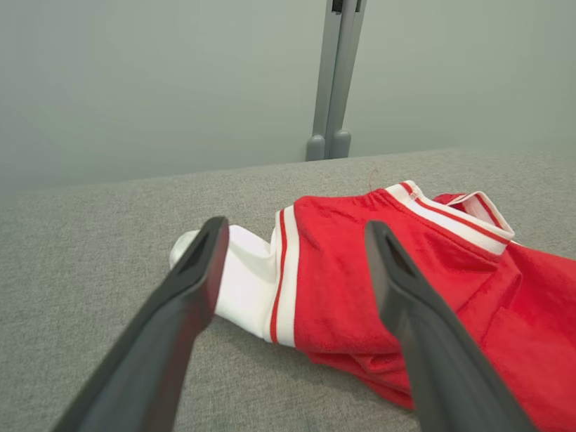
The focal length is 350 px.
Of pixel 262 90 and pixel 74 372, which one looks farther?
pixel 262 90

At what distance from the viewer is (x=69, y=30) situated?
1.397 ft

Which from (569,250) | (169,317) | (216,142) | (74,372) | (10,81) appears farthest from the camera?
(216,142)

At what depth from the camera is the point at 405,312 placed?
0.263 feet

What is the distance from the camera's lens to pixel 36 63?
17.20 inches

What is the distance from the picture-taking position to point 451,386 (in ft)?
0.207

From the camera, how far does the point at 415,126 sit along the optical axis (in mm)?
718

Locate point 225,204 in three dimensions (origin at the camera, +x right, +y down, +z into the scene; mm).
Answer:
(-55, -11, 306)

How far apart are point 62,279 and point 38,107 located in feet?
1.216

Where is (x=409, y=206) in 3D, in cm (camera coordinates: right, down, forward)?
(7.4, -0.6, 20.8)

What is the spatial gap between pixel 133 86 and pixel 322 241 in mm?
441

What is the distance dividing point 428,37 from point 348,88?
164mm

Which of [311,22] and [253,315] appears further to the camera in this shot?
[311,22]

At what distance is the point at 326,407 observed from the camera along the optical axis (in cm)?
18.2

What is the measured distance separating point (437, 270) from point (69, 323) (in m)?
0.224

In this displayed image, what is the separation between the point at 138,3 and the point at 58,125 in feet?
0.706

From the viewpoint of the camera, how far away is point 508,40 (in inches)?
25.31

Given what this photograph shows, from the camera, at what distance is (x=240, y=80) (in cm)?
53.8

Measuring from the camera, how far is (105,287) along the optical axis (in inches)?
9.02

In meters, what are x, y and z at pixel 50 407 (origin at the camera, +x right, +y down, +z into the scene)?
(-0.123, 0.100, 0.171)

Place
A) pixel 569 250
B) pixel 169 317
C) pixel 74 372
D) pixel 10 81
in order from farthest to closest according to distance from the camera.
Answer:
pixel 10 81, pixel 569 250, pixel 74 372, pixel 169 317

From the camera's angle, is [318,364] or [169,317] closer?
[169,317]

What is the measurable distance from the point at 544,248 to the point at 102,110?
1.874 feet
